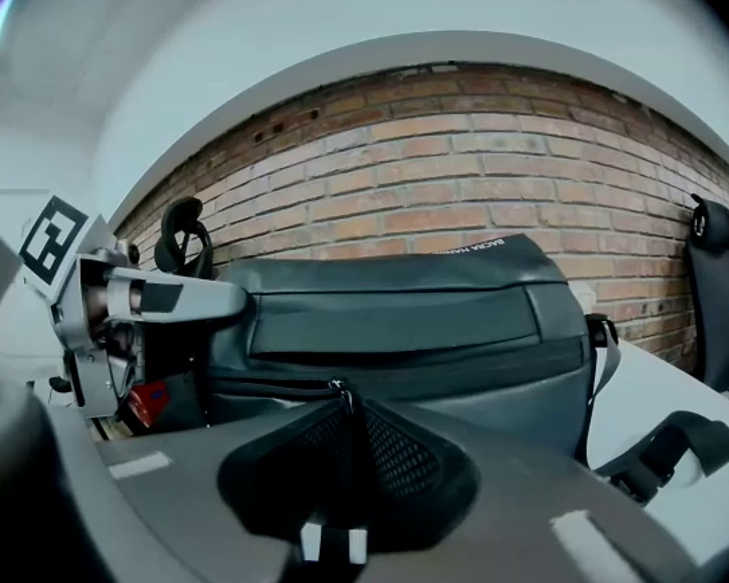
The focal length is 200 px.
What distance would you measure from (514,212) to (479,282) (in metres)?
0.39

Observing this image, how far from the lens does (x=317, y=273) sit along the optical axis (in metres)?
0.16

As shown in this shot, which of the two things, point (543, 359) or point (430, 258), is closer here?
point (543, 359)

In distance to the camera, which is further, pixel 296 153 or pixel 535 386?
pixel 296 153

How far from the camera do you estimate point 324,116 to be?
17.46 inches

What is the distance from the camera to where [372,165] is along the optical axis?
0.44 meters

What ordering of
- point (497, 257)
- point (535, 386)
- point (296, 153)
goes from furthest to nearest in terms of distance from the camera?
point (296, 153) → point (497, 257) → point (535, 386)

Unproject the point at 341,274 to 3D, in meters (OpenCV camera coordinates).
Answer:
(-0.017, -0.013, 0.150)

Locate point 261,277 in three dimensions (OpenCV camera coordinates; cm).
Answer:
(-8.8, -1.3, 16.0)

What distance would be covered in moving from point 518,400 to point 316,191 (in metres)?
0.54

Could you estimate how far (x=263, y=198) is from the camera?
1.695ft

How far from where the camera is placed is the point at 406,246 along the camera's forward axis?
444 mm

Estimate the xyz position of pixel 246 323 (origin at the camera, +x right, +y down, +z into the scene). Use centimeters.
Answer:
(-9.1, 2.4, 14.0)

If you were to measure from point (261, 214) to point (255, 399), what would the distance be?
55.5 cm

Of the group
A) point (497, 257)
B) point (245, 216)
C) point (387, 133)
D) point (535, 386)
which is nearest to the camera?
point (535, 386)

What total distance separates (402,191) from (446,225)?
12.4cm

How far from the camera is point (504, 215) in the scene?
0.38 meters

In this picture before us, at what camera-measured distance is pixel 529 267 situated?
121mm

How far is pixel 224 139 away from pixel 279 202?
0.39m

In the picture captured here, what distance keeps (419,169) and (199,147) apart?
734 mm

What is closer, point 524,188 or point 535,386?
point 535,386

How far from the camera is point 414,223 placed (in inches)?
17.06

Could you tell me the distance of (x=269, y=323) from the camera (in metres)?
0.14
